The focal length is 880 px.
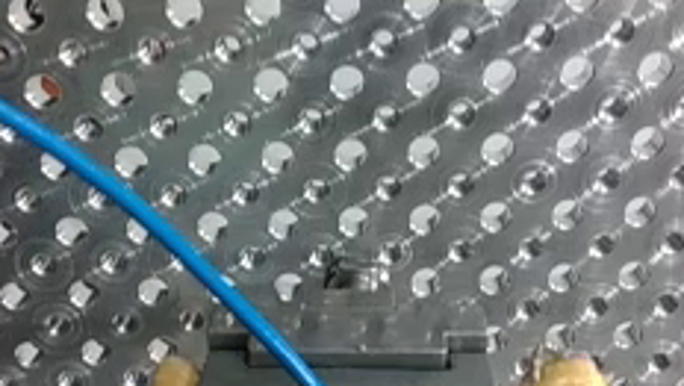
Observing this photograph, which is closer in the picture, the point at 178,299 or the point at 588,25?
the point at 588,25

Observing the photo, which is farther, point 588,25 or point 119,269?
point 119,269

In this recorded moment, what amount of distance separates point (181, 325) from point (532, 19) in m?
0.139

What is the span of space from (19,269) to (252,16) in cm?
10.5

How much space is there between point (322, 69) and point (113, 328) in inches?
4.13

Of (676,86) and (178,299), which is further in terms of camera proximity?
(178,299)

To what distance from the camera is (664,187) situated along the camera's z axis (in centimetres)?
25.7

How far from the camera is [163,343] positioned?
277 mm

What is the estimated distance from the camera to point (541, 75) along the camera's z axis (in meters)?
0.245

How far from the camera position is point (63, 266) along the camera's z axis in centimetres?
26.9

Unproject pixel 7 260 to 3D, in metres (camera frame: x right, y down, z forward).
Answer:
(-0.100, 0.020, 0.269)

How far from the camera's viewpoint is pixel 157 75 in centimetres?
24.8

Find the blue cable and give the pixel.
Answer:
(75, 169)

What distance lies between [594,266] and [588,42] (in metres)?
0.068

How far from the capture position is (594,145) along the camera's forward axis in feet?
0.828

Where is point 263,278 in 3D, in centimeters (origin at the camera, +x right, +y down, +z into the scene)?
(-2.4, 2.6, 26.9)

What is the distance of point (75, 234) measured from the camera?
0.878 ft

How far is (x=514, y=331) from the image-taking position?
274 mm
